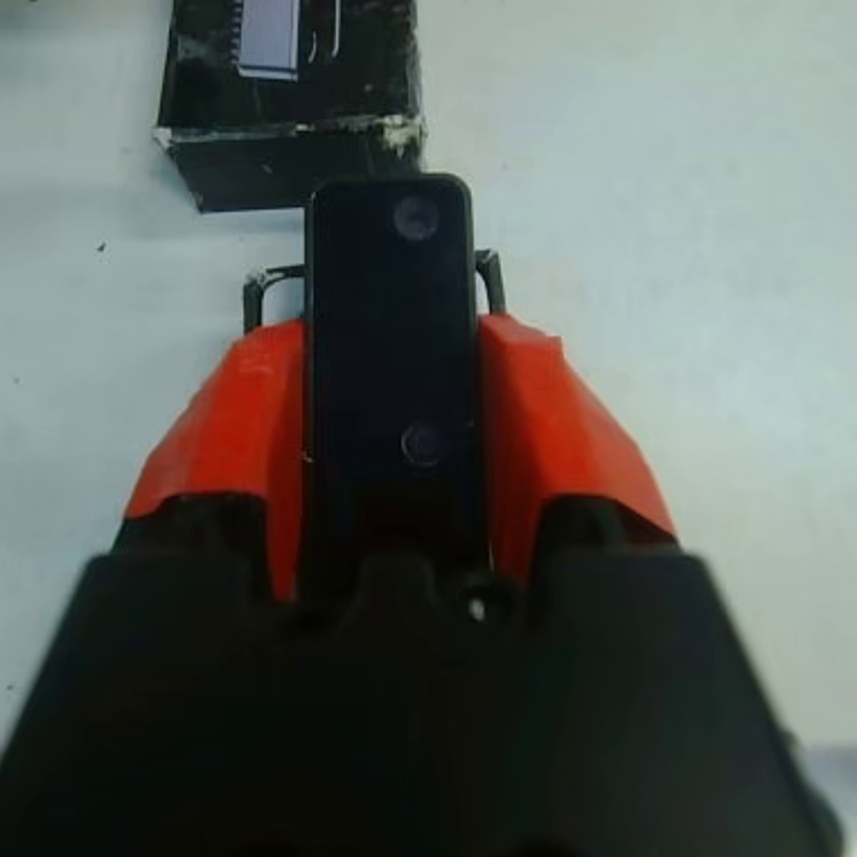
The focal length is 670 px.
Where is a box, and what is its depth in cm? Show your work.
Position in the image: (292, 66)
Endpoints: (174, 12), (413, 12)
Size in the image = 413 - 174 = 239 px
Real size ~ 5.4 cm
Depth = focal length * real size / size in the image = 670 * 5.4 / 239 = 15.1 cm
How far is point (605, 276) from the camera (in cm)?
15.3
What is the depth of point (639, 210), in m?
0.158
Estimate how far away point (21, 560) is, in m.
0.136
